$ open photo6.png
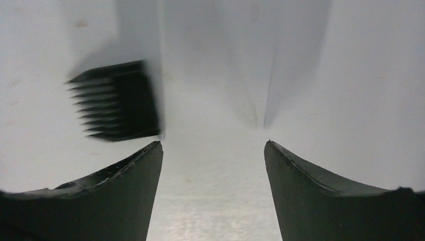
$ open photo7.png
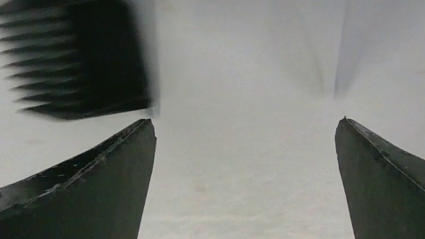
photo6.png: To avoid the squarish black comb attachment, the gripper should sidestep right.
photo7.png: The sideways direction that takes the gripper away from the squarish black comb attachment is right.
